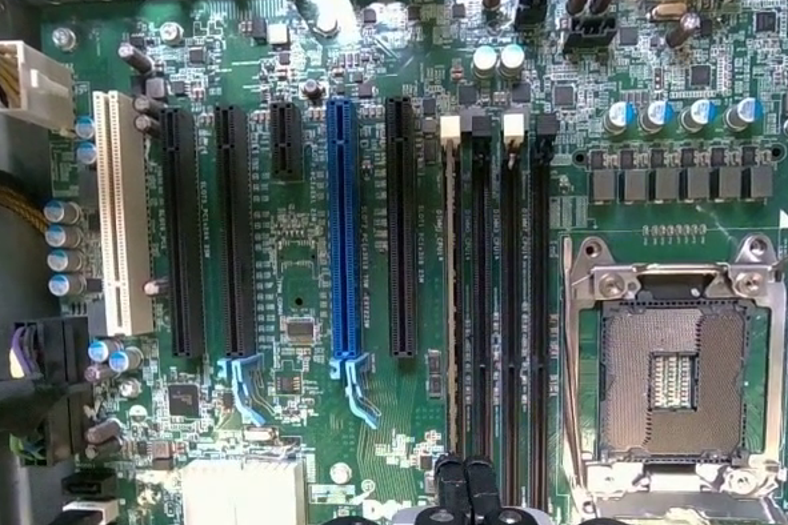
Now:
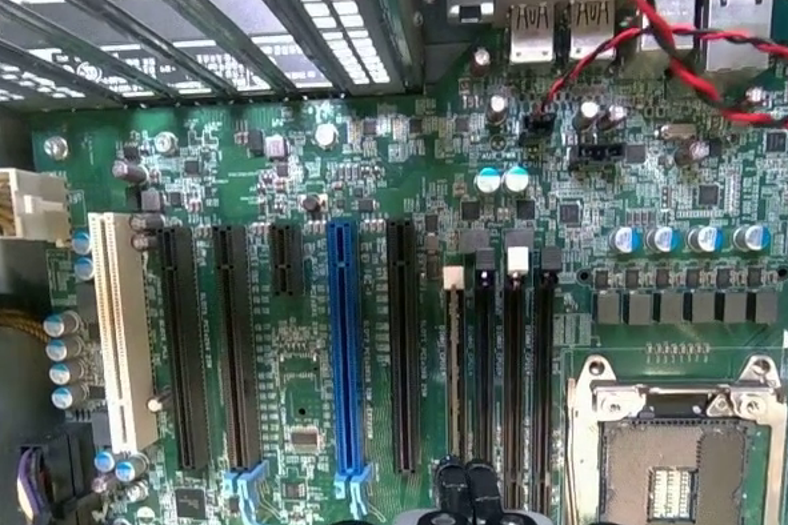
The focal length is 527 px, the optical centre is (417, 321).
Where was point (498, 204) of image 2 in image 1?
[494, 88]
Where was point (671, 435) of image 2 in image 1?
[670, 317]
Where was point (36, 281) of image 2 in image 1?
[39, 171]
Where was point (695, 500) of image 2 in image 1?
[696, 386]
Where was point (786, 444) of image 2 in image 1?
[786, 328]
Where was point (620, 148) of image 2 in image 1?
[614, 24]
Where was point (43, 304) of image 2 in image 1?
[44, 192]
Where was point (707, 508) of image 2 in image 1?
[708, 395]
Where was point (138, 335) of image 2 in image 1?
[137, 217]
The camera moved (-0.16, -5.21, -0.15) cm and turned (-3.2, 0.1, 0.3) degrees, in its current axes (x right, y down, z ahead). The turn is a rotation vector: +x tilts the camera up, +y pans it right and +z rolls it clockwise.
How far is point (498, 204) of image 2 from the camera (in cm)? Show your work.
In image 1: (494, 88)
Lens distortion: small
Without the rotation = (494, 88) rotated by (3.2, -0.1, -0.3) degrees = (494, 52)
Disparity in y = 52 − 204 = -152 px
Pixels from centre = 52 − 321 = -269 px
Depth = (focal length × move down − pixels from centre × move ahead) ÷ disparity = (527 × (-5.21) − (-269) × (-0.15)) ÷ (-152) = (-2745.67 − 40.35) ÷ (-152) = -2786.02 ÷ (-152) = 18.3 cm
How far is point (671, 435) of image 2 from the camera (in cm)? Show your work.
In image 1: (670, 317)
Lens distortion: small
Without the rotation = (670, 317) rotated by (3.2, -0.1, -0.3) degrees = (669, 286)
Disparity in y = 286 − 435 = -149 px
Pixels from centre = 286 − 321 = -35 px
Depth = (focal length × move down − pixels from centre × move ahead) ÷ disparity = (527 × (-5.21) − (-35) × (-0.15)) ÷ (-149) = (-2745.67 − 5.25) ÷ (-149) = -2750.92 ÷ (-149) = 18.5 cm
